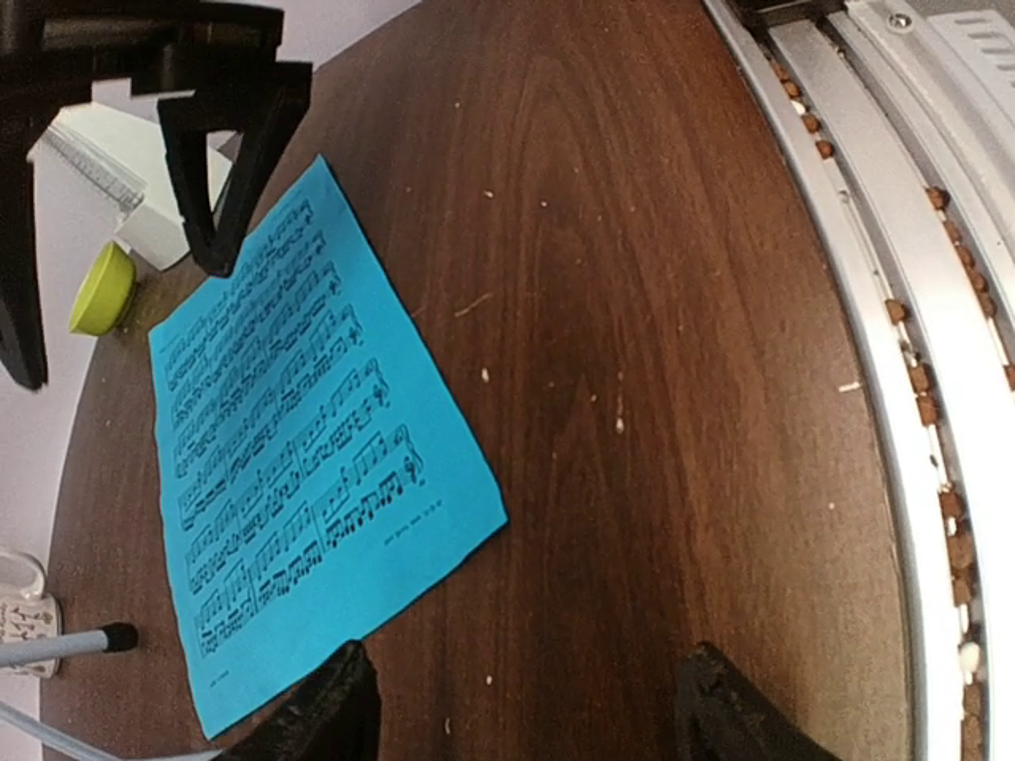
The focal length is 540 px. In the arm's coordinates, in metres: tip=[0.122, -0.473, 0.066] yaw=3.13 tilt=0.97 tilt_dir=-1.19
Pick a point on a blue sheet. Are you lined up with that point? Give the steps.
Blue sheet: at (329, 487)
Spot straight below the gripper: (618, 660)
Offset right in the image ≈ -0.119 m
Offset up in the image ≈ 0.064 m
Image right, in the arm's axes = (cos(yaw), sin(yaw)) = (cos(3.13), sin(3.13)) = (-1.000, 0.012)
Image up, in the arm's axes = (-sin(yaw), cos(yaw)) = (-0.012, -1.000)
Move = offset right × image right + offset up × image up = -0.119 × (-1.000, 0.012) + 0.064 × (-0.012, -1.000) = (0.118, -0.065) m
New position = tip + move = (0.122, -0.473) + (0.118, -0.065) = (0.240, -0.538) m
Length of the move = √(0.118² + (-0.065)²) = 0.135 m
Lined up (within 0.02 m)? 0.135 ≥ 0.02, so no
